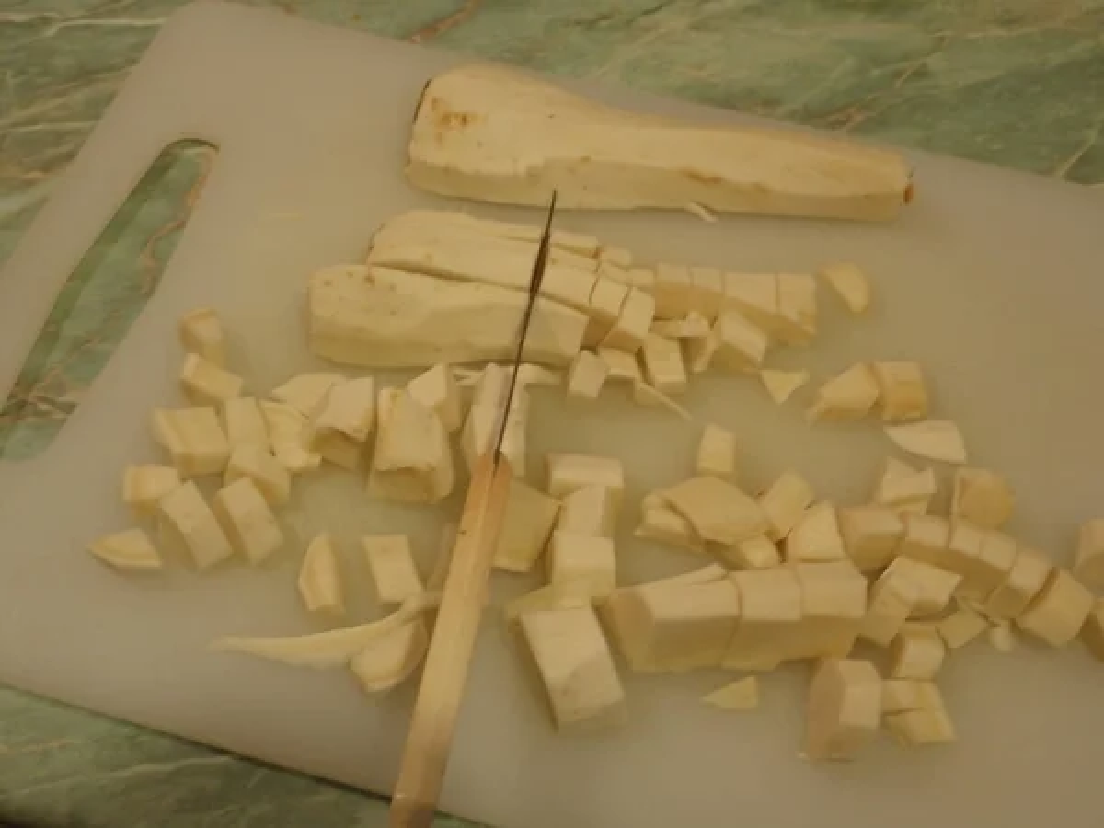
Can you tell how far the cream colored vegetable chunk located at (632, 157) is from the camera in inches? 24.4 in
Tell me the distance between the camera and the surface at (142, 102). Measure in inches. 25.4 in
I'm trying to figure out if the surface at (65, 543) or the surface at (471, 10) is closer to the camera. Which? the surface at (65, 543)
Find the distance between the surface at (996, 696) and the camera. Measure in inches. 21.7 in
